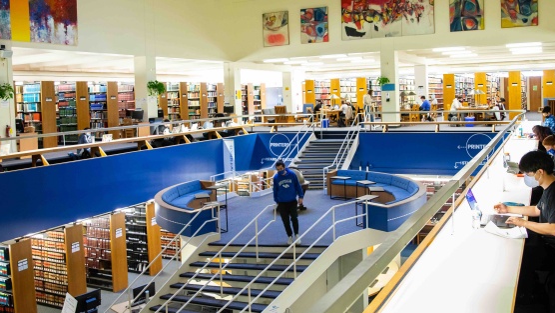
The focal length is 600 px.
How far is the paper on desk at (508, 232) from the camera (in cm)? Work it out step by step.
Edges: (484, 226), (527, 235)
Real size ≈ 23.9 cm
Size in pixels = sqrt((527 - 484)^2 + (235 - 226)^2) = 44 px
Depth = focal length * real size / size in pixels = 600 * 23.9 / 44 = 325.9 cm
